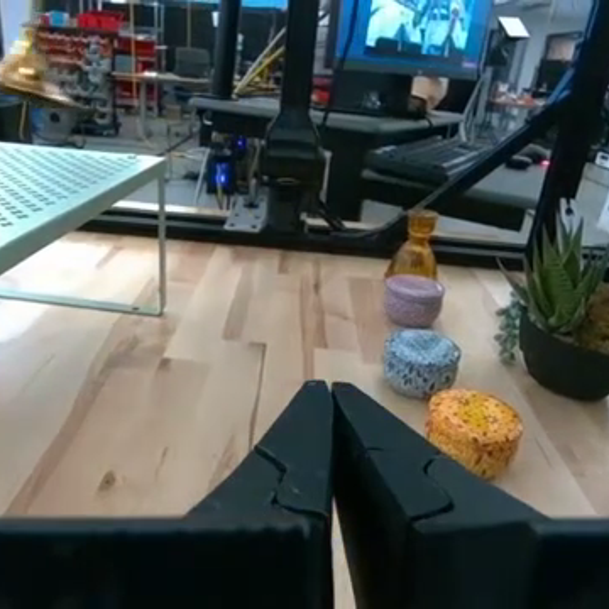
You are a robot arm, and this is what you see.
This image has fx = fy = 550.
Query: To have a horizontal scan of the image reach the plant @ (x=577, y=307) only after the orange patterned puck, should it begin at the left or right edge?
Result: left
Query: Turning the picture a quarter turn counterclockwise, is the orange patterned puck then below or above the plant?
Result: below
